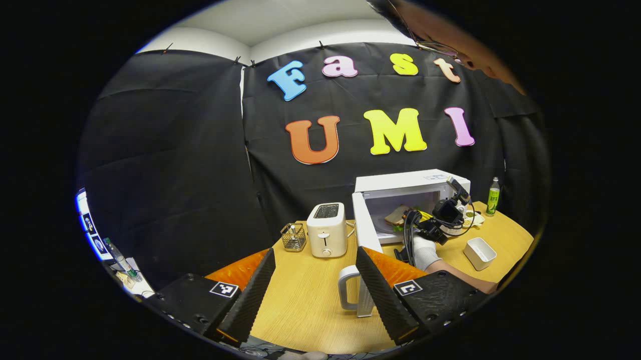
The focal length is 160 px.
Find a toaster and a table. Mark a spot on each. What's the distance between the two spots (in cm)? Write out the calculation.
Toaster: at (327, 230), depth ~ 48.1 cm
Table: at (305, 300), depth ~ 31.5 cm
Difference across the image ~ 19.6 cm
Depth difference = 48.1 - 31.5 = 16.6 cm
Straight-line distance = sqrt(difference across the image**2 + depth difference**2) = sqrt(19.6**2 + 16.6**2) = 25.7 cm
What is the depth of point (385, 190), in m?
0.464
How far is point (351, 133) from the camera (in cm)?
84.7
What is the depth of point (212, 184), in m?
0.682
